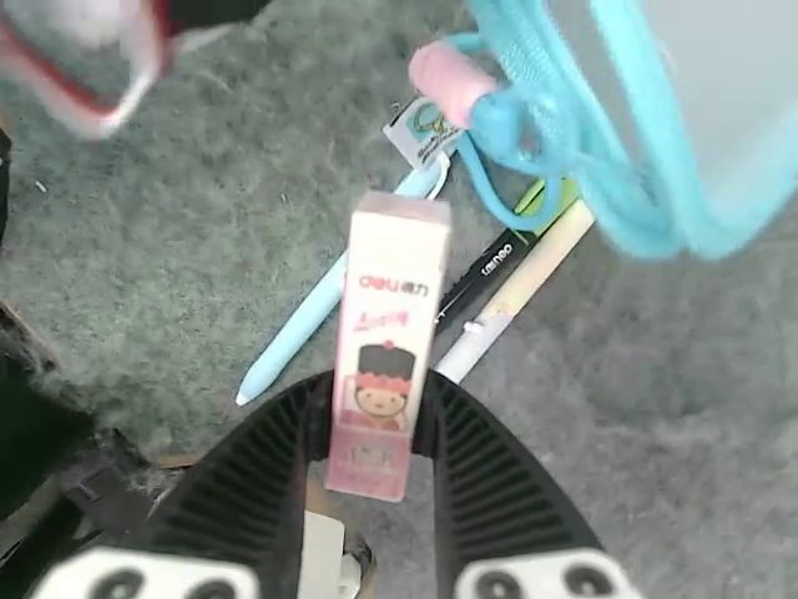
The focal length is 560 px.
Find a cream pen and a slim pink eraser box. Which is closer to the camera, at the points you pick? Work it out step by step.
Cream pen: pixel (535, 282), depth ≈ 23.8 cm
Slim pink eraser box: pixel (383, 356), depth ≈ 11.4 cm
Compare the depths: 11.4 < 23.8
Closer to the camera: slim pink eraser box
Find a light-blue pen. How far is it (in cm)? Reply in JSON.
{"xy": [312, 318], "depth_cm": 23.5}
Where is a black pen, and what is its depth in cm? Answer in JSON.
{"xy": [475, 285], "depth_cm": 24.1}
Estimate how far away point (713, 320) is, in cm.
25.7
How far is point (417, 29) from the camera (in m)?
0.217
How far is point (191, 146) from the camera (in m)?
0.221
